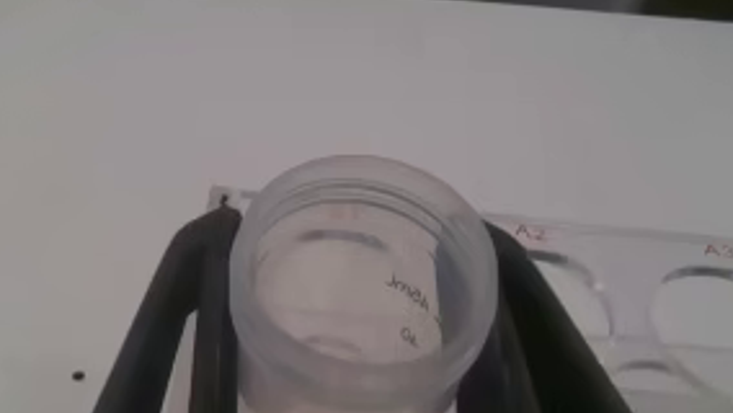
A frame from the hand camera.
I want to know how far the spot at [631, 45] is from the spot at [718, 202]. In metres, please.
0.073 m
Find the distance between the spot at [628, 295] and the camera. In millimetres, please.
192 mm
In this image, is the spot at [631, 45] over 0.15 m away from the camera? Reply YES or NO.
YES
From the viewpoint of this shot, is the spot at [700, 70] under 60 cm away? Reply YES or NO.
YES
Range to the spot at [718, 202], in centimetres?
27.2 cm
